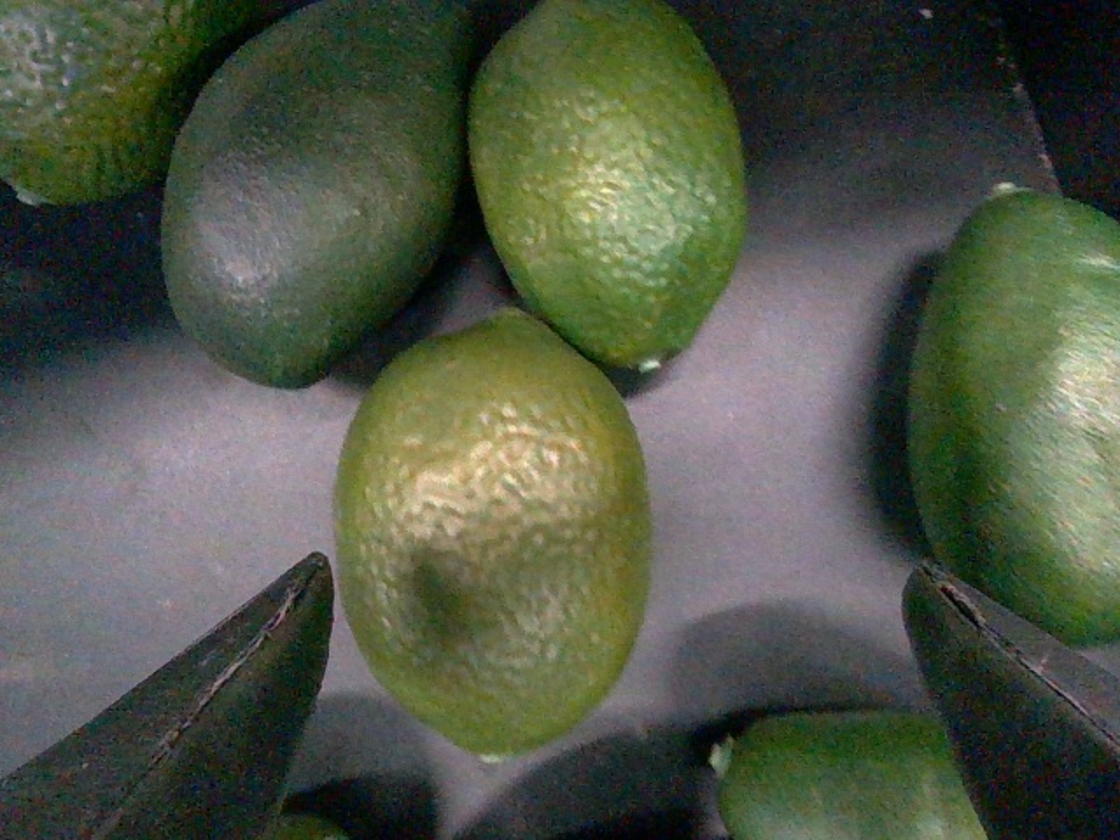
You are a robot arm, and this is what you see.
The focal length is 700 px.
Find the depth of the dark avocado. around 13.2 centimeters
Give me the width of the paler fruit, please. around 6.2 centimeters
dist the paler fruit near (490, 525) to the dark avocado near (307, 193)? around 7.2 centimeters
